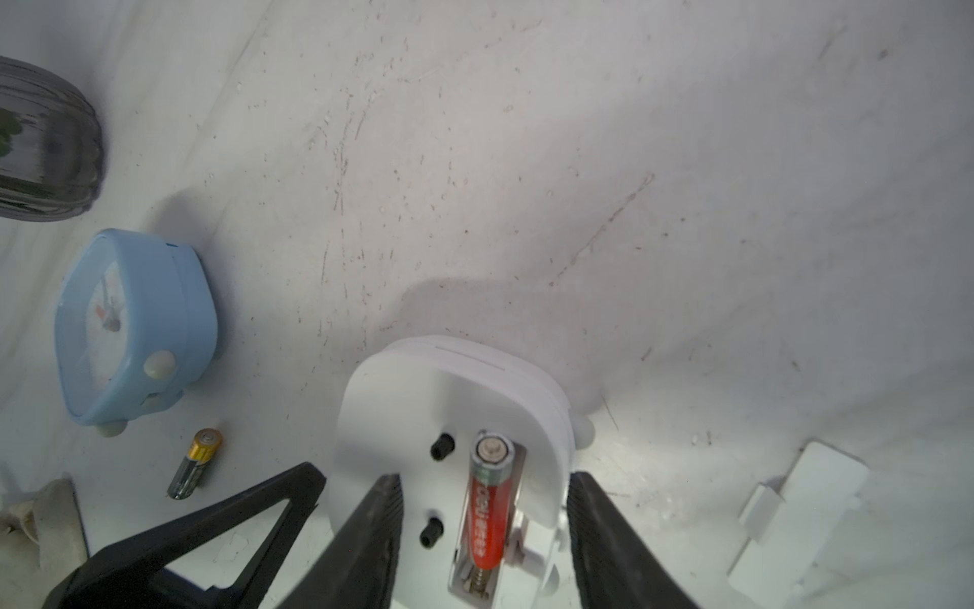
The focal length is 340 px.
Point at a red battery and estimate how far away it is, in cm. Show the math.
Position in the image: (492, 455)
Opposite edges: (468, 511), (508, 515)
Apparent span = sqrt((508 - 468)^2 + (515 - 511)^2) = 40 px
Physical span ≈ 1.3 cm
Distance from the camera = focal length * physical span / apparent span = 340 * 1.3 / 40 = 11.1 cm
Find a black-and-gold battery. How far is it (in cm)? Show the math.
Position in the image: (208, 438)
Opposite edges: (173, 498), (214, 429)
Apparent span = sqrt((214 - 173)^2 + (498 - 429)^2) = 80 px
Physical span ≈ 5.1 cm
Distance from the camera = focal length * physical span / apparent span = 340 * 5.1 / 80 = 21.7 cm
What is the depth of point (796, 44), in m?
0.11
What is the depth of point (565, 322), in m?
0.14
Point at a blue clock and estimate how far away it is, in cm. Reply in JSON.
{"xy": [137, 313], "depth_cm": 17.1}
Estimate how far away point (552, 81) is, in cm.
13.9
